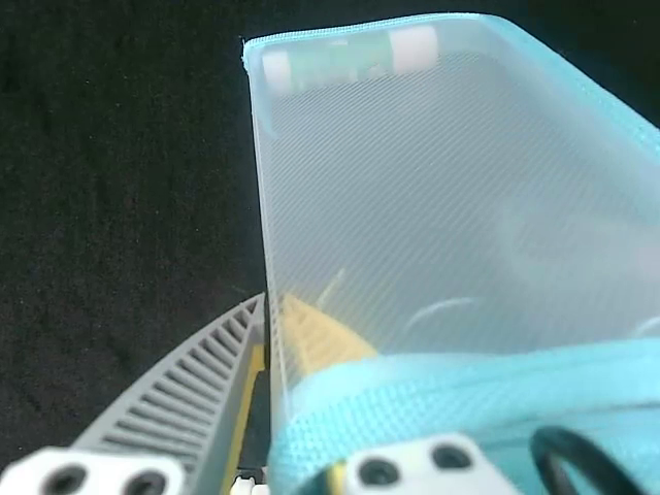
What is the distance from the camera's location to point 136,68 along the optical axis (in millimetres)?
220

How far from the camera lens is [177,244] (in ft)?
0.793

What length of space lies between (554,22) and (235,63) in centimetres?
14.8

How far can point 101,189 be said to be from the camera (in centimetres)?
23.4

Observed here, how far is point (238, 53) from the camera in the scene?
0.219 meters

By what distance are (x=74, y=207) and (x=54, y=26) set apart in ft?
0.277

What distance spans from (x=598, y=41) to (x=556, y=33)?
0.021 metres

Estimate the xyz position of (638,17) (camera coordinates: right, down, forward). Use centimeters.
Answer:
(14.8, -10.4, 21.6)

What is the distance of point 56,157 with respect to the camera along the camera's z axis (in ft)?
0.755

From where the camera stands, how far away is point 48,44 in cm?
21.7

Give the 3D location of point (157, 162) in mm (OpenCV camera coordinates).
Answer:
(-80, -39, 231)

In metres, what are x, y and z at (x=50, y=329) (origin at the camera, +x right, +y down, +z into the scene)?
(-0.145, 0.047, 0.254)

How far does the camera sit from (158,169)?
23.2 centimetres

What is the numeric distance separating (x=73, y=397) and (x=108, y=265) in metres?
0.083

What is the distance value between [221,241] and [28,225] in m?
0.097

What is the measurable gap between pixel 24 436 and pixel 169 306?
0.122 meters

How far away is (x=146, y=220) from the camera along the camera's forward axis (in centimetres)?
23.8

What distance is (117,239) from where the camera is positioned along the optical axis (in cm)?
24.1
